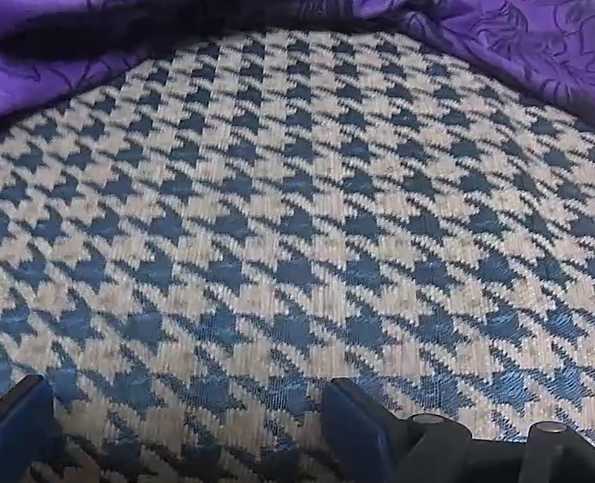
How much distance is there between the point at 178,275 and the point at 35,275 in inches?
2.17

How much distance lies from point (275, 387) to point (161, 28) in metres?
0.212

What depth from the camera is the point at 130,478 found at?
0.157m

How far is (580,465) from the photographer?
81 mm

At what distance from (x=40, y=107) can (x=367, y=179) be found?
0.169 metres

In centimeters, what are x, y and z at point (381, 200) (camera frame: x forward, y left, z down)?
(22.5, -3.4, -1.6)

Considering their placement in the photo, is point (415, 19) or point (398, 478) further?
point (415, 19)

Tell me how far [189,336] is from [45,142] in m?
0.132

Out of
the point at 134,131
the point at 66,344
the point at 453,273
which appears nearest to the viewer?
the point at 66,344

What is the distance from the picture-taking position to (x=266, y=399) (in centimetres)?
17.4

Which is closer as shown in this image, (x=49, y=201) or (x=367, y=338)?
(x=367, y=338)

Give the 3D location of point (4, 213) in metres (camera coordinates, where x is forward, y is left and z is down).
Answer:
(0.218, 0.122, -0.013)

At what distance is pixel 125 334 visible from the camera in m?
0.184

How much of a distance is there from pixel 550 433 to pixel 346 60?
244 millimetres

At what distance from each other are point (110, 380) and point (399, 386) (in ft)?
0.305

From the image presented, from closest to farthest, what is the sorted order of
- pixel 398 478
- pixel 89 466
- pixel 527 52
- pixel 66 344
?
pixel 398 478 → pixel 89 466 → pixel 66 344 → pixel 527 52

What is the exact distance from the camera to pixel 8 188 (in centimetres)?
22.9

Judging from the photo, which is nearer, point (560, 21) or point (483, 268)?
point (483, 268)

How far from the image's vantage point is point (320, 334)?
187 millimetres

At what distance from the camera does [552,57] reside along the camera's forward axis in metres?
0.298

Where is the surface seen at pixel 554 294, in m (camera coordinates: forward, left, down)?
(0.198, -0.096, 0.019)

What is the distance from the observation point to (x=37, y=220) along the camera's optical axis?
216 millimetres

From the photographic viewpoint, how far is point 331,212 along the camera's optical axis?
22.0 cm
